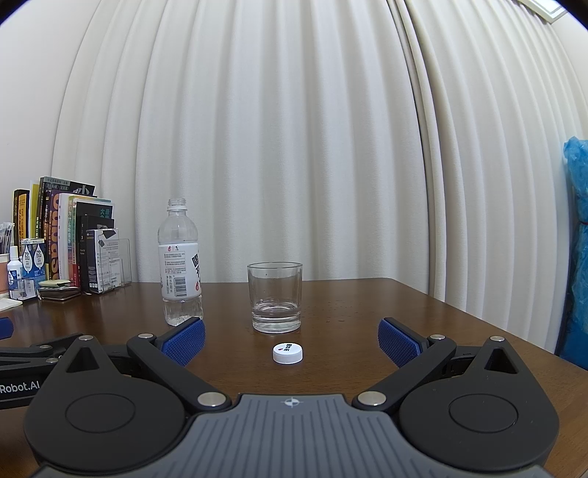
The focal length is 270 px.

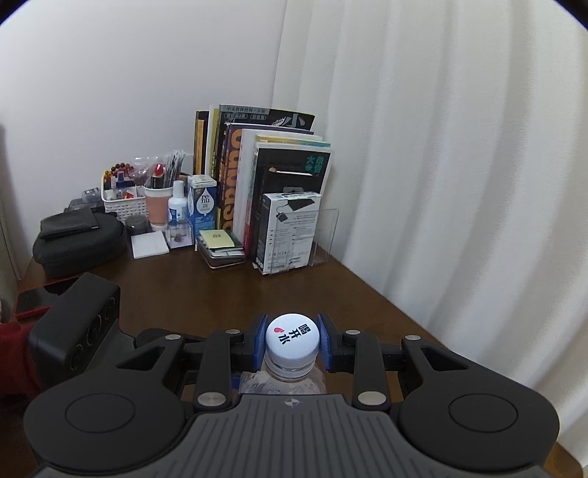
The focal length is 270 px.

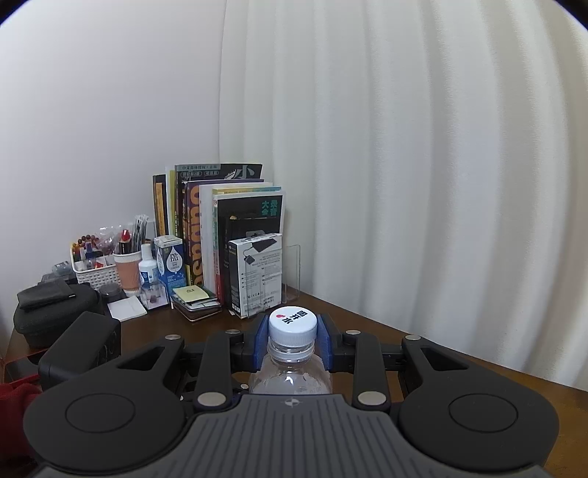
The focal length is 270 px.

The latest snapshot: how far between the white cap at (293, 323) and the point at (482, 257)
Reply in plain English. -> Roughly 0.399 m.
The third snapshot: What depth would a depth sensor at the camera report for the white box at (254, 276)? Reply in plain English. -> Around 0.503 m.
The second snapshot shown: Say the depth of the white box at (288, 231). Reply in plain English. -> That's 0.484 m.
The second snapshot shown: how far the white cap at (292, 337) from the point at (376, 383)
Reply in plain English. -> They're about 0.066 m apart.
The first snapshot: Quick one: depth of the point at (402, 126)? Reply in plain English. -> 0.706 m or so.
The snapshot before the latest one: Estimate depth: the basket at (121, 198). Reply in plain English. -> 0.572 m or so.
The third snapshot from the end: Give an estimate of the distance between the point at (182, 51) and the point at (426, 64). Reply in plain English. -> Approximately 0.792 m.
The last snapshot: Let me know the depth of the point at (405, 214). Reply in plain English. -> Estimated at 0.465 m.
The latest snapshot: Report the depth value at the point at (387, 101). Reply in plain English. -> Depth: 0.414 m.
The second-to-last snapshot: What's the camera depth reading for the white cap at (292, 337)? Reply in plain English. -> Estimated at 0.127 m.
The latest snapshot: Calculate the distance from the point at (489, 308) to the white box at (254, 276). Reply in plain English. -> That's roughly 0.434 m.
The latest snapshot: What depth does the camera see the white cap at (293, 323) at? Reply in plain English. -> Roughly 0.137 m.
